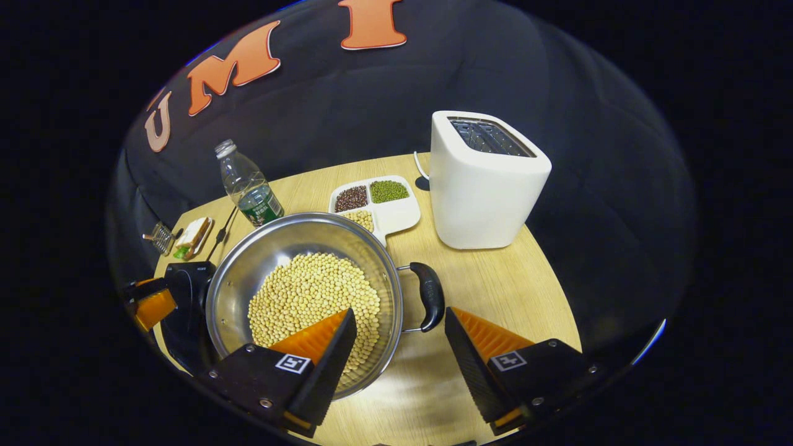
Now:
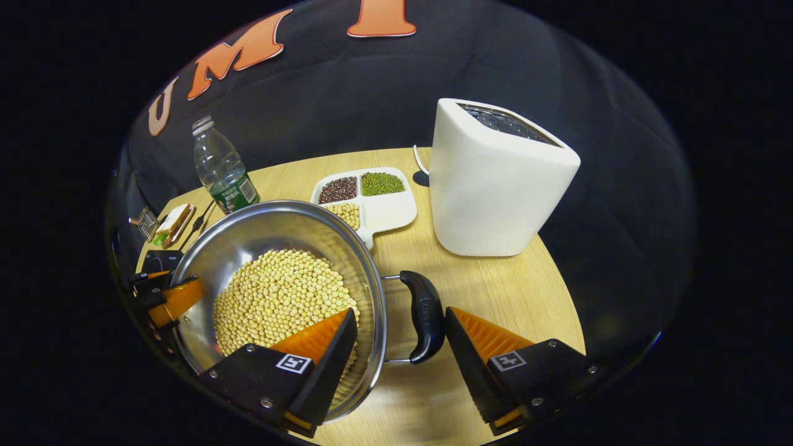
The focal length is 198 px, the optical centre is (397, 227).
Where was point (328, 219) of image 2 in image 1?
[348, 226]
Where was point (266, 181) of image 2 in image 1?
[281, 192]
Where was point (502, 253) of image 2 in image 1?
[493, 245]
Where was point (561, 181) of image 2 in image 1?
[535, 186]
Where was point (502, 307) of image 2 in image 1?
[495, 290]
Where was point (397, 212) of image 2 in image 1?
[404, 216]
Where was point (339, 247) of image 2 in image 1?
[360, 247]
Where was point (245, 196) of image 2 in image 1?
[272, 210]
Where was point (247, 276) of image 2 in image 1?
[279, 278]
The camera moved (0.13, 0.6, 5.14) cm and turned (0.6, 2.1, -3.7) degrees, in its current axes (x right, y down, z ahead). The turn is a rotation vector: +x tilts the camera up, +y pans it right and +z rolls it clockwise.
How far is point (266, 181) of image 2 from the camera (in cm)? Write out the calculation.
Same point in image 1: (281, 192)
Lens distortion: too large to triangulate
Depth by eye ≈ 38.2 cm
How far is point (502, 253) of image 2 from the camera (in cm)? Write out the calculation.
Same point in image 1: (493, 245)
Lens distortion: too large to triangulate
Depth by eye ≈ 21.0 cm
